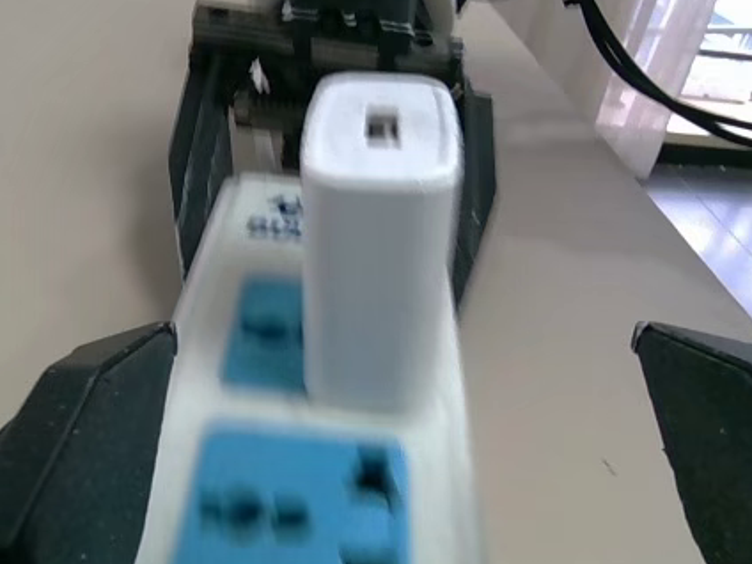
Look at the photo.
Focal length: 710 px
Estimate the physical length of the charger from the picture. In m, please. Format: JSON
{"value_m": 0.061}
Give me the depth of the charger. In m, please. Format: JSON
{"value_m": 0.107}
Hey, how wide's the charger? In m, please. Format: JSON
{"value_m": 0.024}
